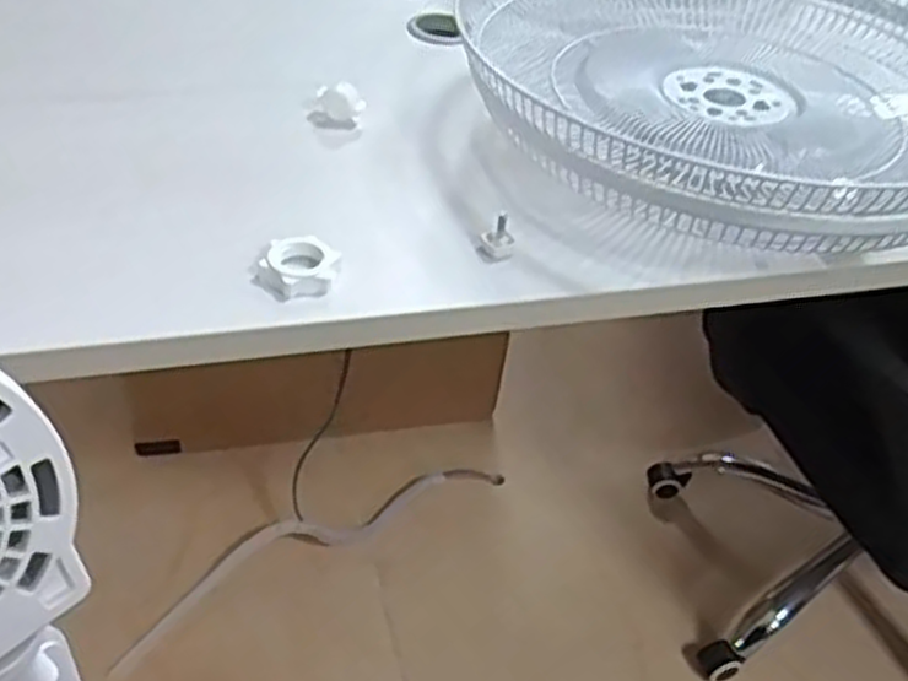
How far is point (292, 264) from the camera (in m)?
0.631
